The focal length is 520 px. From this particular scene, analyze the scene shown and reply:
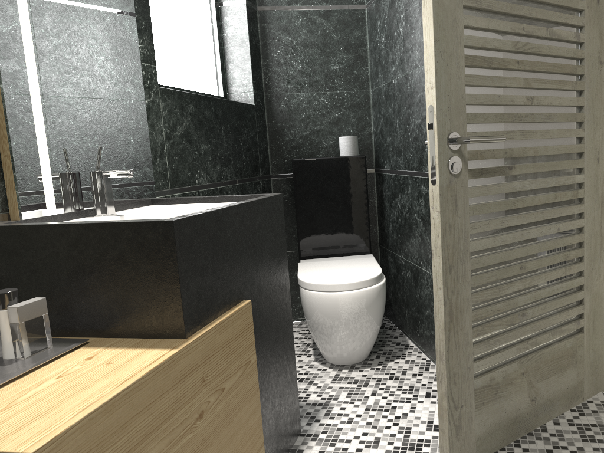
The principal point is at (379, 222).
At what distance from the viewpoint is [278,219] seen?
6.78ft

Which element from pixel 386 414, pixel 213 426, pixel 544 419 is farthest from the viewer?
pixel 386 414

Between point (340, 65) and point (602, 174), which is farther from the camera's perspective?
point (340, 65)

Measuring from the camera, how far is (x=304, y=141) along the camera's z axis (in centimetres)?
361

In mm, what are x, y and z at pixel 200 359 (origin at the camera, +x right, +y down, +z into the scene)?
(-489, 375, 1411)

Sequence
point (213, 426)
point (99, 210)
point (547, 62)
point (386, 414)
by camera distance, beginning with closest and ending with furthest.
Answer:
point (213, 426) → point (99, 210) → point (547, 62) → point (386, 414)

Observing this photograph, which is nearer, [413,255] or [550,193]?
[550,193]

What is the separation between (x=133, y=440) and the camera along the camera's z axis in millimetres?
1128

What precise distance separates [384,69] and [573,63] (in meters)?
1.40

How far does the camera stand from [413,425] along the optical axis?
7.44 ft

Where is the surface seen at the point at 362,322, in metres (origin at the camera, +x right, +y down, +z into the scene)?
(-0.09, 0.53, 2.75)

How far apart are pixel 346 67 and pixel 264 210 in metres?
1.96

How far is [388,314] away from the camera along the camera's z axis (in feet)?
12.2

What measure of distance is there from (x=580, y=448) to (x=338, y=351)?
1315 millimetres

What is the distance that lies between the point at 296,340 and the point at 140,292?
2.09 m

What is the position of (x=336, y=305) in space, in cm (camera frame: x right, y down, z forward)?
(-22, 43, 267)

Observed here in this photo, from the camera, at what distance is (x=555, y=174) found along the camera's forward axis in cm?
216

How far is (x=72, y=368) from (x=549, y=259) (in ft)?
5.65

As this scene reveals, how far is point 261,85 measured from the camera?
348cm

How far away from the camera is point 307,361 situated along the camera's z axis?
303 cm

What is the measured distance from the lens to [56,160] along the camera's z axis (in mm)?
1694

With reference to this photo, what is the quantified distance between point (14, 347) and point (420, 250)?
5290 millimetres
